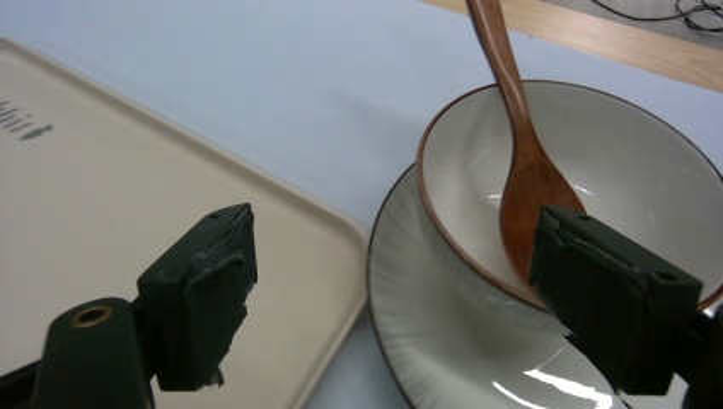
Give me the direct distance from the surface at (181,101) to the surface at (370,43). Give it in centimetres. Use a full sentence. The distance from the surface at (181,101) to the surface at (370,43) is 15.8 cm.
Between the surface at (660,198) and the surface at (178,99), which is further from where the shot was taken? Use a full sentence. Between the surface at (178,99) and the surface at (660,198), the more distant from the lens is the surface at (178,99).
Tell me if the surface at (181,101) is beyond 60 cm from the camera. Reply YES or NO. NO
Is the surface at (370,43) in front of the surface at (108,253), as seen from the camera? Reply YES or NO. NO
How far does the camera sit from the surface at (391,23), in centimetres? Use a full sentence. Along the camera's viewing axis, the surface at (391,23) is 32.8 cm out.
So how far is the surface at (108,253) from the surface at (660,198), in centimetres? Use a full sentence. Taking depth into account, the surface at (108,253) and the surface at (660,198) are 27.7 cm apart.
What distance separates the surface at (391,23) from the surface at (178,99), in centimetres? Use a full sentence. The distance from the surface at (391,23) to the surface at (178,99) is 19.0 cm.
